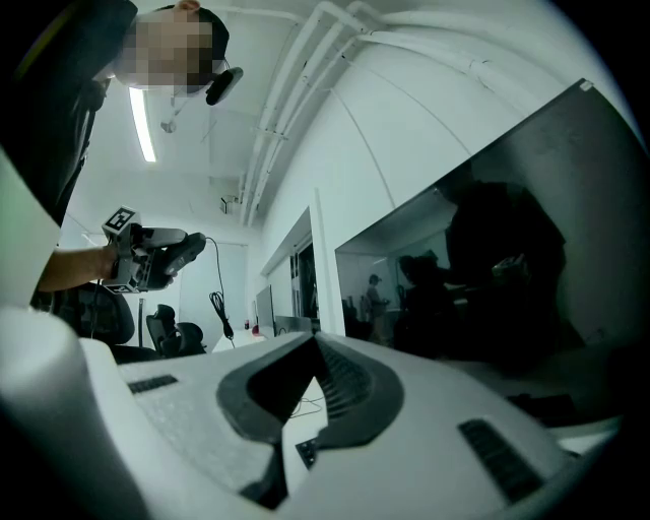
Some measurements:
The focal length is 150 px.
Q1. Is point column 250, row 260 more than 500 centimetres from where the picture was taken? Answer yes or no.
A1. No.

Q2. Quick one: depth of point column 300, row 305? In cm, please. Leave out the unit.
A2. 158.0

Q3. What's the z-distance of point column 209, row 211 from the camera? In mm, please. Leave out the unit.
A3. 2529

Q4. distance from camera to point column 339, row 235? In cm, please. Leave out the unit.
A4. 77.8

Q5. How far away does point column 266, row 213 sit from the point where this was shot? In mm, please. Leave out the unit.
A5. 2745

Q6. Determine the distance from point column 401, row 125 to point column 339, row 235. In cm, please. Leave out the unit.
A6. 56.8

